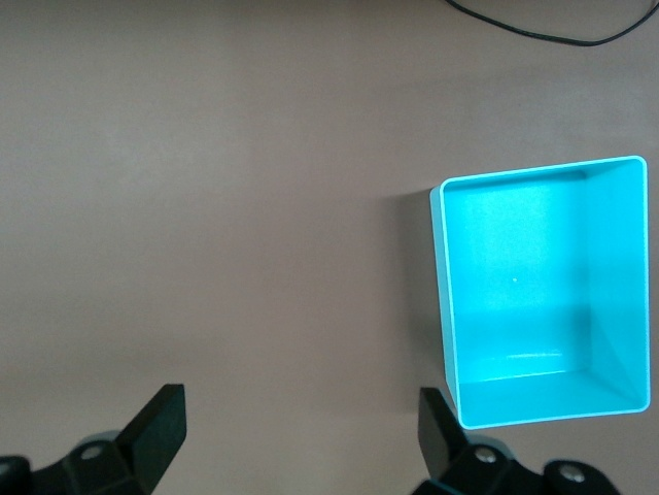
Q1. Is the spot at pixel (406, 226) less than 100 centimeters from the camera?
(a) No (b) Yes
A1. b

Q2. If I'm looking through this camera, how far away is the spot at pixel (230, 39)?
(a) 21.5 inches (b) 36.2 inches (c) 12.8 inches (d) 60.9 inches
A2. a

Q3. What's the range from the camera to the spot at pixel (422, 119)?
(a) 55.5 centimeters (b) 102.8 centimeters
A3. a

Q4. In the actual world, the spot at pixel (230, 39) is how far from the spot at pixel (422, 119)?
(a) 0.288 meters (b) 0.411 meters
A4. a

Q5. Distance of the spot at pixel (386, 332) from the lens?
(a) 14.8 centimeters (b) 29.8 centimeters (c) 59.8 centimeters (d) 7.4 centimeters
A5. c

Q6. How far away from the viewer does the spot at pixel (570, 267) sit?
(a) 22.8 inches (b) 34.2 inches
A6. a

